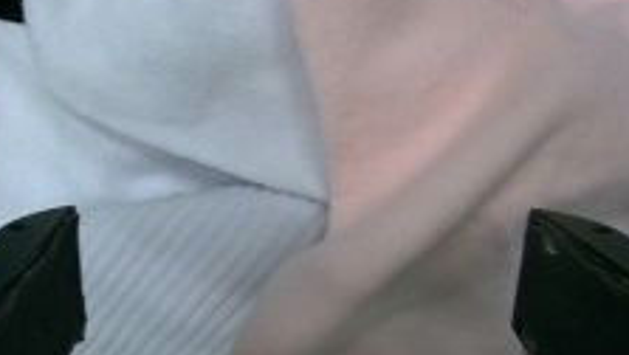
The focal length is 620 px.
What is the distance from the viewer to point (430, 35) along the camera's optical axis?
116mm

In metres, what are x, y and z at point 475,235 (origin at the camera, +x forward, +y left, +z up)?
(0.114, -0.029, -0.011)

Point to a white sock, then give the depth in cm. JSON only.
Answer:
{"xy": [128, 122], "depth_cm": 12.8}

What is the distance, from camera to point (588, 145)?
0.369ft

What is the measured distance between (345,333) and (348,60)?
51 millimetres

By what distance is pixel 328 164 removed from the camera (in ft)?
0.393

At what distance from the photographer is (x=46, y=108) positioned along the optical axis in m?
0.142

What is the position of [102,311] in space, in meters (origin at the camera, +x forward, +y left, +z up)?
(0.133, 0.048, -0.030)

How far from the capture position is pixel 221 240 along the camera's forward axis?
0.130 m

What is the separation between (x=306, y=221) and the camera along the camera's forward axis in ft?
0.421

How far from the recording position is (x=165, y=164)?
13.7cm

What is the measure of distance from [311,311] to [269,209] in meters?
0.027

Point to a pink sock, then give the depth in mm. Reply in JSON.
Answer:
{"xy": [435, 150], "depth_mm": 117}

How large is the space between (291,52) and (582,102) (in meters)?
0.052

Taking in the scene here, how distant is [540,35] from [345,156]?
4.1 cm

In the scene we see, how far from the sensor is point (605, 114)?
0.368ft
